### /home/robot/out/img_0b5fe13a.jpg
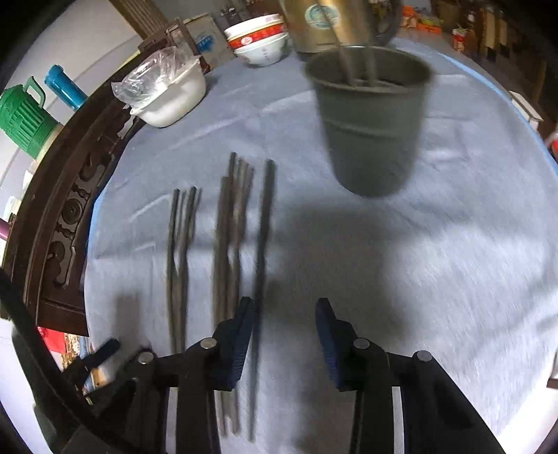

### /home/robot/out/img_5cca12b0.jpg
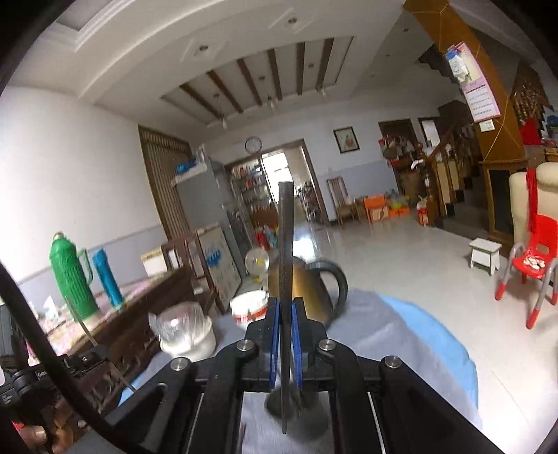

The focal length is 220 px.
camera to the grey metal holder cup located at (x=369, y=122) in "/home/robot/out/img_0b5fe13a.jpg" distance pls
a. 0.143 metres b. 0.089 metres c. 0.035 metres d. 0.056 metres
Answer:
b
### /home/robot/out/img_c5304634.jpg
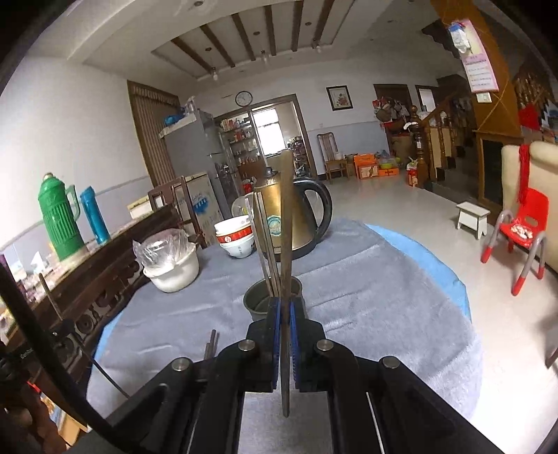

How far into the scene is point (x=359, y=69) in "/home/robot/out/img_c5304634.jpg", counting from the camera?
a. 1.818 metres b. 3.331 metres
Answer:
b
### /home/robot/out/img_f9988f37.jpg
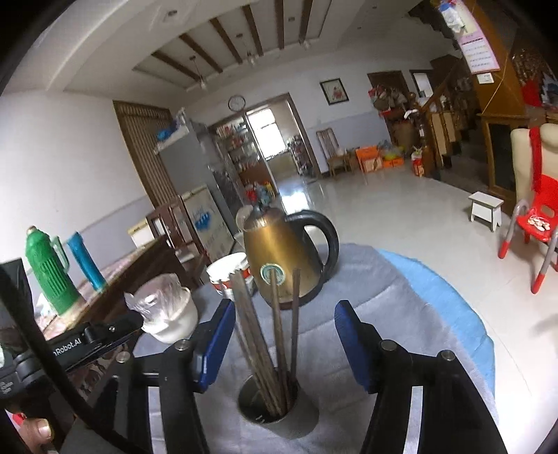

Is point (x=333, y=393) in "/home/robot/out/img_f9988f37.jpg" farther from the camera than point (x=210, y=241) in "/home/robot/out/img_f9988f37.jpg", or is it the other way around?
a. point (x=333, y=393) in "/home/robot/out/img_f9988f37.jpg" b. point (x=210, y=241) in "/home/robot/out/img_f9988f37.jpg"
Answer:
b
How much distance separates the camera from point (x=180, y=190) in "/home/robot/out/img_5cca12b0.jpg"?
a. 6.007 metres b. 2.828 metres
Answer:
b
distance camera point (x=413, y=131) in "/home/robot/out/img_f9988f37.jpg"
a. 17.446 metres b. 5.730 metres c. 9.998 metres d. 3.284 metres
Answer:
d
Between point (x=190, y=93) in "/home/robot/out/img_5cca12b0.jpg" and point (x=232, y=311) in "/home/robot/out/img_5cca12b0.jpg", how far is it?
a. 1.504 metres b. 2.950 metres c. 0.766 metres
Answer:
b
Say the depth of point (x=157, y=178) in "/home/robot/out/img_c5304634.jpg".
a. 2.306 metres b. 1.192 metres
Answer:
a
